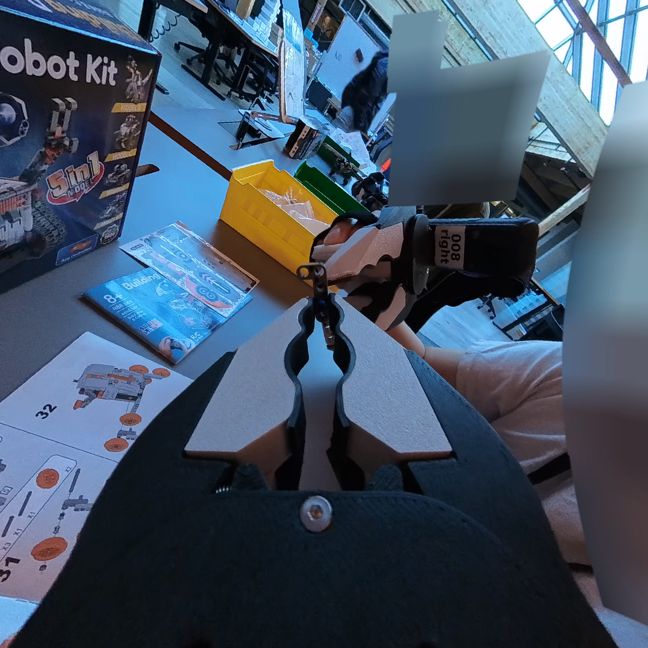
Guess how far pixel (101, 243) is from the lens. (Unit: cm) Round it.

34 centimeters

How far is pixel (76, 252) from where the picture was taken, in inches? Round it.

12 inches

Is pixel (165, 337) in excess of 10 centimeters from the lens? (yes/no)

yes

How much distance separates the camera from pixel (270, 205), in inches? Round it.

20 inches

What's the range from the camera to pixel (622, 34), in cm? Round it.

441 centimeters

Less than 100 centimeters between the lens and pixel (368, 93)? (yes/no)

no

